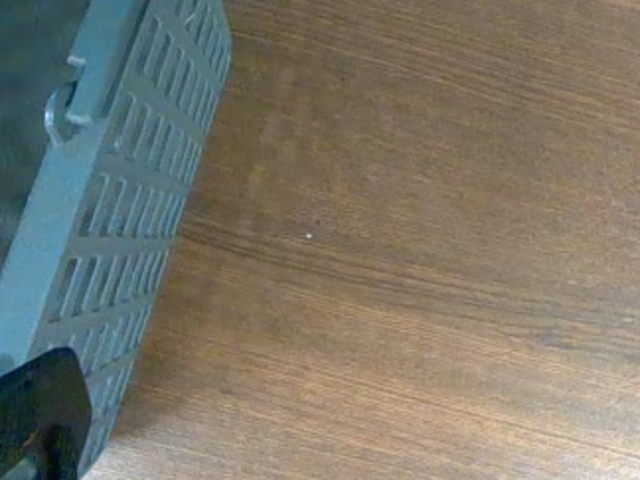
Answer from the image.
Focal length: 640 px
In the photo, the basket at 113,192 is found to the left of the gripper.
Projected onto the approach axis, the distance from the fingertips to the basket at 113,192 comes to 18.0 cm.
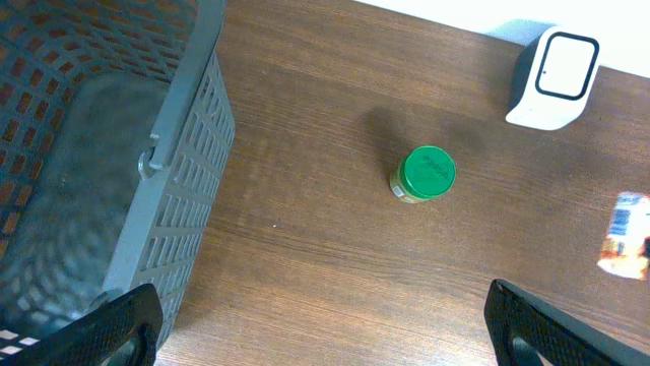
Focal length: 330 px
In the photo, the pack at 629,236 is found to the right of the gripper.
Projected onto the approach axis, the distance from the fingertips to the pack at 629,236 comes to 20.0 cm.
